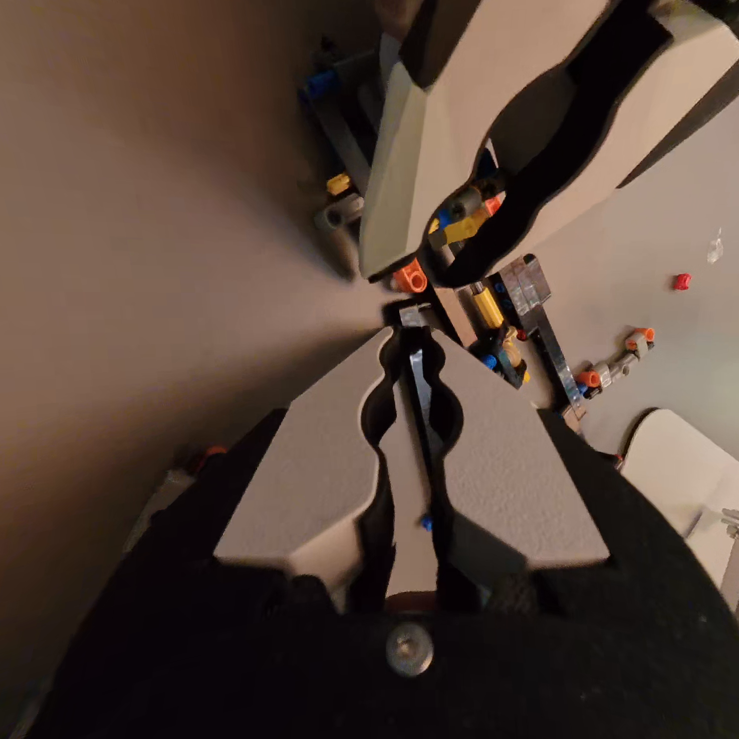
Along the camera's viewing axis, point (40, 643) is 0.123 m out.
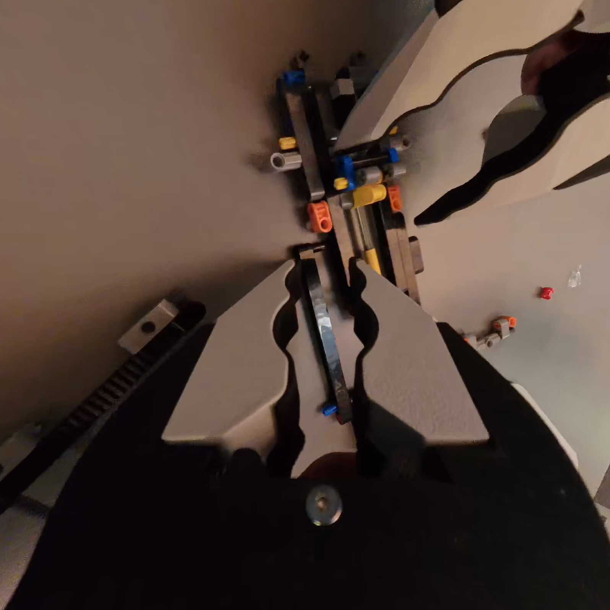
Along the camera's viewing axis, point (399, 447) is 0.068 m out.
